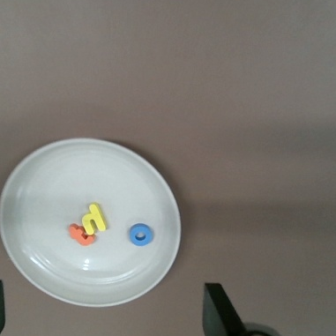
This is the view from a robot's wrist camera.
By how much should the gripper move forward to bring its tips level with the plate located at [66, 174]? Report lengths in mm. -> That'd be 213 mm.
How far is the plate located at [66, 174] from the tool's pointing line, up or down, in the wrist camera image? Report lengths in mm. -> It's 26 mm up.
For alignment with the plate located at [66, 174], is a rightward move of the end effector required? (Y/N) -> N
